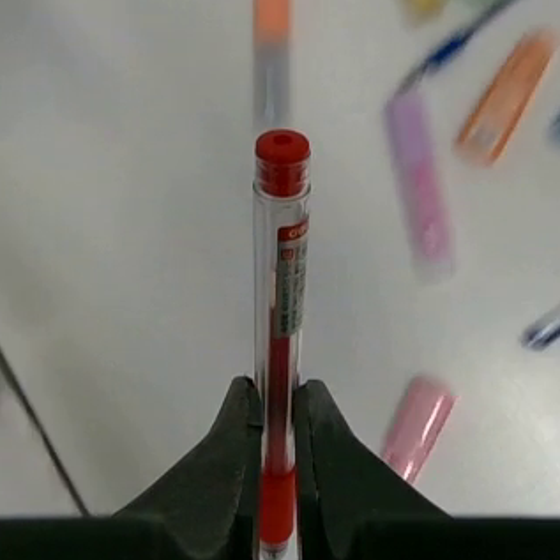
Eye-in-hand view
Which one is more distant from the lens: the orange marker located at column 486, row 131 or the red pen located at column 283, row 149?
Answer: orange marker
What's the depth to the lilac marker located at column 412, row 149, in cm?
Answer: 42.6
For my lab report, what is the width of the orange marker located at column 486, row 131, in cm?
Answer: 2.7
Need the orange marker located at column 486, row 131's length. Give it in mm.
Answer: 90
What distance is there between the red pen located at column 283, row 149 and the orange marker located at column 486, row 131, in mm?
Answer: 346
